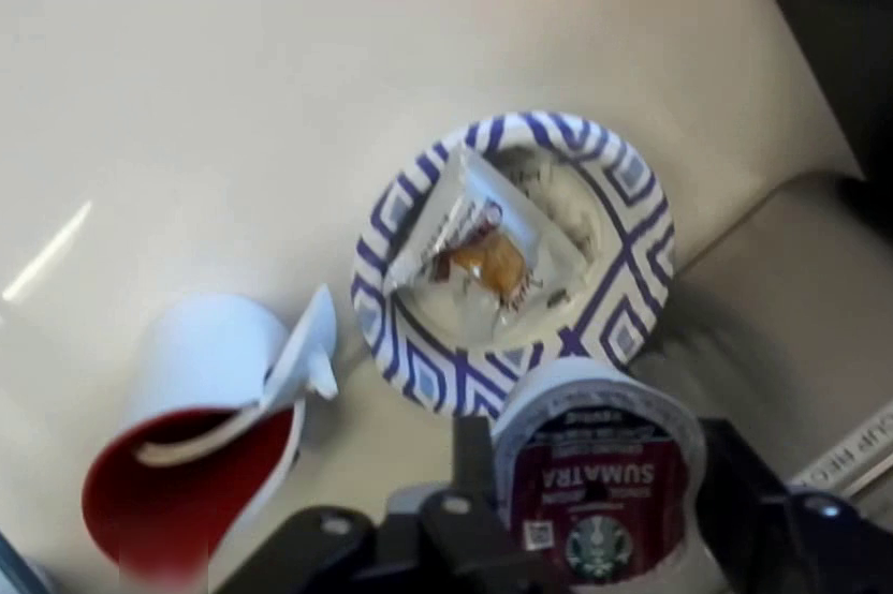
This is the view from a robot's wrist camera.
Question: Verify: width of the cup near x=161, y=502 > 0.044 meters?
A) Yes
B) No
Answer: A

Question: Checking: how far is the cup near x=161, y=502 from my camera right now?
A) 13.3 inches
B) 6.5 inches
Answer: A

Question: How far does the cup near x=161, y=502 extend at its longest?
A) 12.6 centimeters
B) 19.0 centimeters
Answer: A

